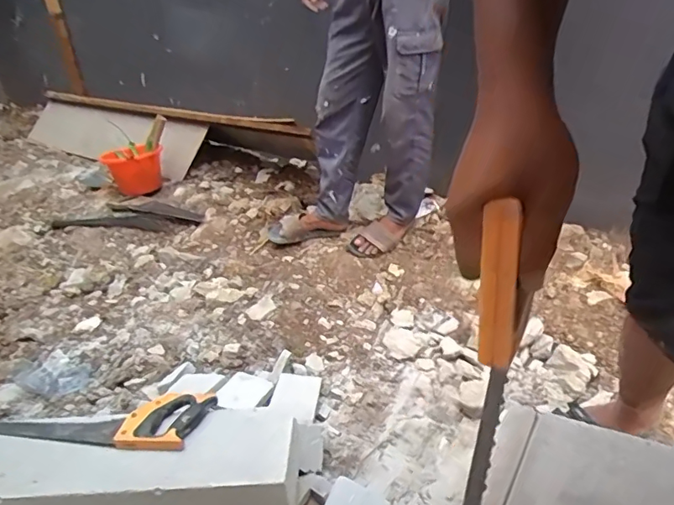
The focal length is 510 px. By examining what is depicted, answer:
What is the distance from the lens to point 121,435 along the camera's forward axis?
2.797 ft

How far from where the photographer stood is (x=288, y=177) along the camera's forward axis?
87.40 inches

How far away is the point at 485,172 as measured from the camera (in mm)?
297

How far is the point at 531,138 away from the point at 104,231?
6.252ft

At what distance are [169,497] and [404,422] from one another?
504mm

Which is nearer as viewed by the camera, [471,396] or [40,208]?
[471,396]

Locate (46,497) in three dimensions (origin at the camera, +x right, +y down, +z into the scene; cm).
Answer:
(-45.1, 38.2, 80.1)

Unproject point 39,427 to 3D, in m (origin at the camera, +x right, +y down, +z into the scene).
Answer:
(-0.529, 0.311, 0.918)

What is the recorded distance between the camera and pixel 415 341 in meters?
1.300

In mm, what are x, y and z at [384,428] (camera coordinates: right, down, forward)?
(104, 380, 1089)

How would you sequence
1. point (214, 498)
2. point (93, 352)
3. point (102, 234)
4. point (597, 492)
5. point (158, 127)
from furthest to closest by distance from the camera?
1. point (158, 127)
2. point (102, 234)
3. point (93, 352)
4. point (214, 498)
5. point (597, 492)

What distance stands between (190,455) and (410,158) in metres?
1.000

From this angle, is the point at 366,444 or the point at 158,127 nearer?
the point at 366,444

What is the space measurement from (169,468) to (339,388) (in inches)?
18.62

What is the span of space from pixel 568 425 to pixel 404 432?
0.594 meters

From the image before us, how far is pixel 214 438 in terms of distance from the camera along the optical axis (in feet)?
2.813

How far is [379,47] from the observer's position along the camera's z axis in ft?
4.453

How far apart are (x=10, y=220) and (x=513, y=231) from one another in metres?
2.275

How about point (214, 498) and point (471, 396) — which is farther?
point (471, 396)

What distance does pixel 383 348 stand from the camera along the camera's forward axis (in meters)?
1.285

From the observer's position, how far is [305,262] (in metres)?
1.676

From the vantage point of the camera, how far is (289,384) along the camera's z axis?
1165 millimetres

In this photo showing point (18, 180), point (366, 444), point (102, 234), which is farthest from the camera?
point (18, 180)
